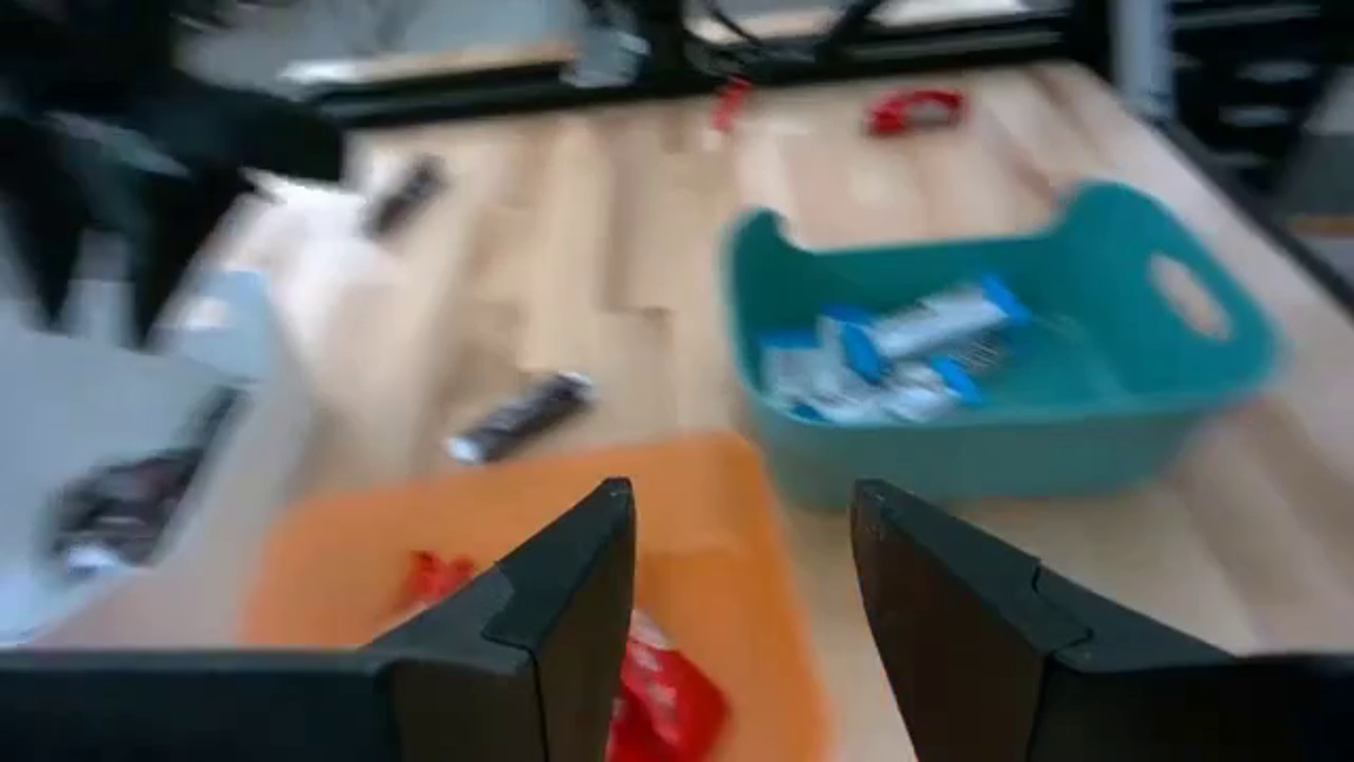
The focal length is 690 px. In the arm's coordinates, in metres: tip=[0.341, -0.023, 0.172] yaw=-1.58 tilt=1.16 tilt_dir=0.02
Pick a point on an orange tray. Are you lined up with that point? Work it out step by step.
Orange tray: pixel (711, 570)
Going straight down, the gripper lands: below the image
Error right in the image ~ -0.014 m
Error up in the image ~ 0.091 m
Image right, in the arm's axes = (cos(yaw), sin(yaw)) = (cos(-1.58), sin(-1.58)) = (-0.009, -1.000)
Image up, in the arm's axes = (-sin(yaw), cos(yaw)) = (1.000, -0.009)
Move = error right * image right + error up * image up = -0.014 * (-0.009, -1.000) + 0.091 * (1.000, -0.009) = (0.091, 0.013) m
New position = tip + move = (0.341, -0.023) + (0.091, 0.013) = (0.432, -0.010) m
Length of the move = sqrt(0.091**2 + 0.013**2) = 0.092 m
Lined up (within 0.02 m)? 0.092 >= 0.02, so no
